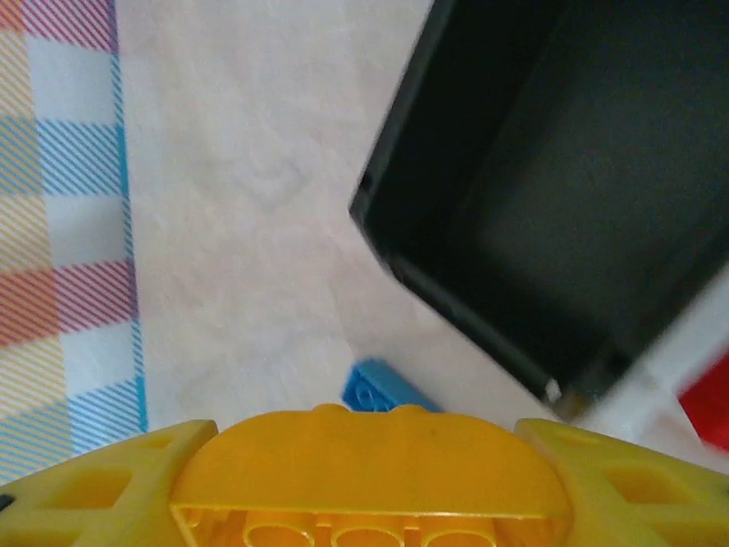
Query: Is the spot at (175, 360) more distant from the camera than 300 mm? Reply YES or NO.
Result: YES
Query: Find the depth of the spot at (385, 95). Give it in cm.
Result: about 26.9 cm
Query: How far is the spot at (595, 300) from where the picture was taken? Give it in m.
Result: about 0.204 m
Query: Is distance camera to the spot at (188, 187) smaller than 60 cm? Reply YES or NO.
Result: YES
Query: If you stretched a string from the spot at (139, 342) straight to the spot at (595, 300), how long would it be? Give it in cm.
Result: about 61.7 cm
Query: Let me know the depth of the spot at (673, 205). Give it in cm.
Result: about 17.9 cm
